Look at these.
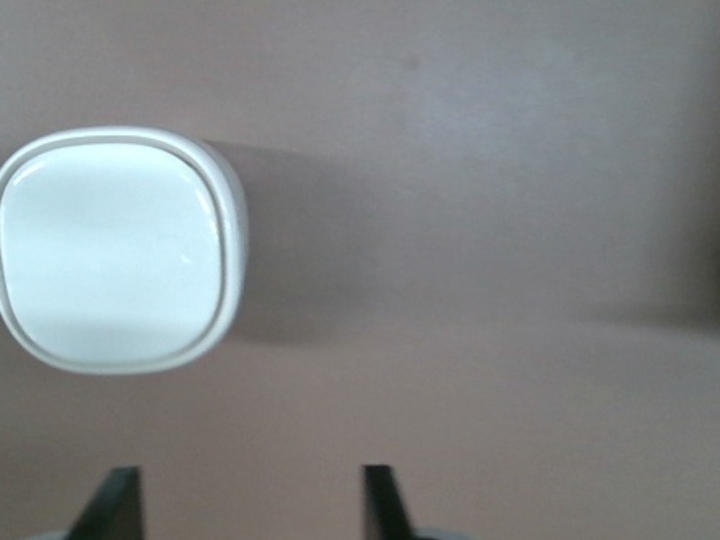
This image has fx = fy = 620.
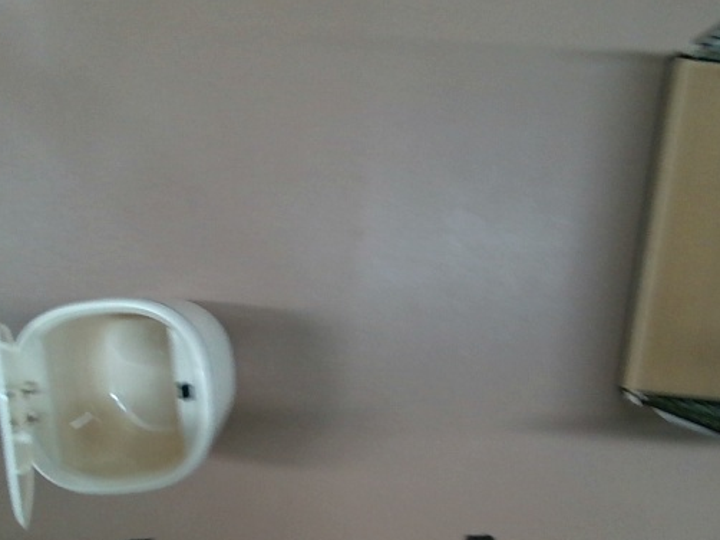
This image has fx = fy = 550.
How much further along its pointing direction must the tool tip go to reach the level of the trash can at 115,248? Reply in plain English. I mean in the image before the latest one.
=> Counting only the direction the gripper points, the trash can at 115,248 is ahead of the jaw tips by 17cm.
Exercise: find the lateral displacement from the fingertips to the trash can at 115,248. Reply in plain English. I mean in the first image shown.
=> The lateral shift required before the jaws line up with the trash can at 115,248 is 8cm left.
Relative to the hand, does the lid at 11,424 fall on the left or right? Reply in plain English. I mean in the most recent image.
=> To line up with the lid at 11,424, the gripper must shift left.
